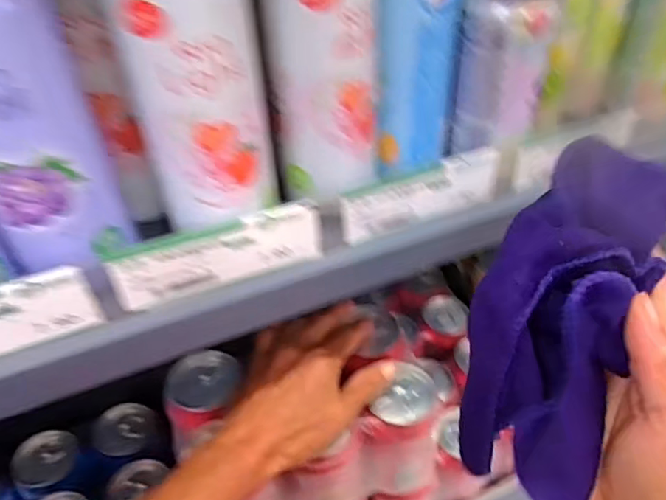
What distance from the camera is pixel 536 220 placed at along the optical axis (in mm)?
278

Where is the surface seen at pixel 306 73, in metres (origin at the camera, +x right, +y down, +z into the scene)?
(-0.010, -0.085, 0.293)

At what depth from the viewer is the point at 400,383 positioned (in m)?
0.429

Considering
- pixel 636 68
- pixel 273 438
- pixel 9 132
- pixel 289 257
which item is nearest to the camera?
pixel 9 132

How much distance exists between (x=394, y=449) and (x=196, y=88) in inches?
11.67

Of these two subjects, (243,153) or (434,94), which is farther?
(434,94)

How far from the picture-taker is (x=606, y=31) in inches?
15.35

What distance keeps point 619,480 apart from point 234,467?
0.218 m

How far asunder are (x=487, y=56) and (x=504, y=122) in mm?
40

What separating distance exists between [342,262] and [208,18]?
0.483ft

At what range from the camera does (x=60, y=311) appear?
285 millimetres

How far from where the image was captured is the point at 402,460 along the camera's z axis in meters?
0.441

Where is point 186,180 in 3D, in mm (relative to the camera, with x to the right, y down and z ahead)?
(-68, -32, 293)

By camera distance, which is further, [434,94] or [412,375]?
[412,375]

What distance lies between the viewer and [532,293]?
0.251 meters

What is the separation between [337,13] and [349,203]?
0.094m

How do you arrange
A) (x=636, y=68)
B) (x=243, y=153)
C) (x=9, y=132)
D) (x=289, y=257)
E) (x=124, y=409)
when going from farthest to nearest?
(x=124, y=409), (x=636, y=68), (x=289, y=257), (x=243, y=153), (x=9, y=132)

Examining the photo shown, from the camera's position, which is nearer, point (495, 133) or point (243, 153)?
point (243, 153)

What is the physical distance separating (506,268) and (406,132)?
0.397ft

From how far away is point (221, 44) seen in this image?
25.5 cm

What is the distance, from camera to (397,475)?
0.453 m

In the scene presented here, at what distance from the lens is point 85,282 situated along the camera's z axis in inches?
11.12

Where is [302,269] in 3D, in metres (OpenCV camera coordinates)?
(-0.015, 0.012, 0.334)
